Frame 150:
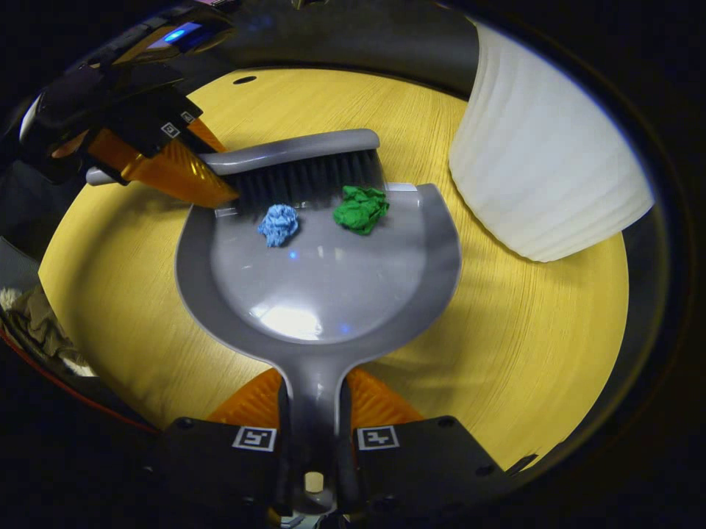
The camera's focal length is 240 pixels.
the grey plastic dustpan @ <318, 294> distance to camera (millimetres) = 170
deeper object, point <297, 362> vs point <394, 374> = point <394, 374>
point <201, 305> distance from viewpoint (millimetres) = 133
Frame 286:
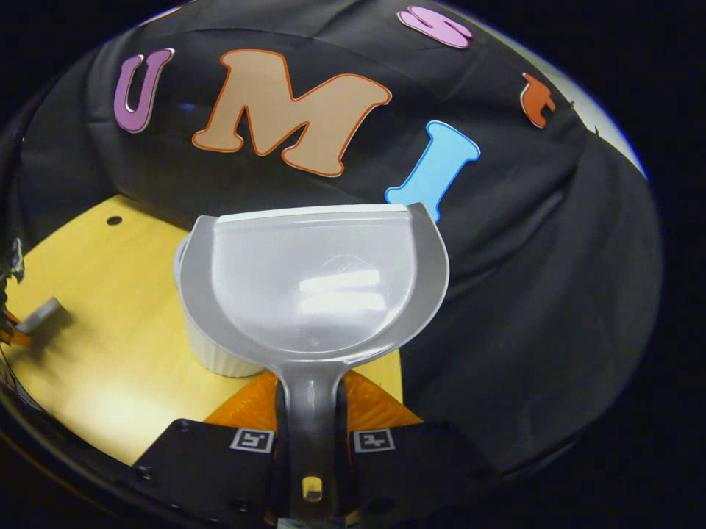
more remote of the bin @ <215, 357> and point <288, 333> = bin @ <215, 357>
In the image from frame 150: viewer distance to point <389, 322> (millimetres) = 163
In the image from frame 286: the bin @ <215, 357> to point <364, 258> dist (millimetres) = 285
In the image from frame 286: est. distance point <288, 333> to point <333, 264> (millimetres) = 68
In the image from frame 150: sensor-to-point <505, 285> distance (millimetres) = 175
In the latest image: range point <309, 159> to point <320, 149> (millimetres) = 35
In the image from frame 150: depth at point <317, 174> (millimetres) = 170
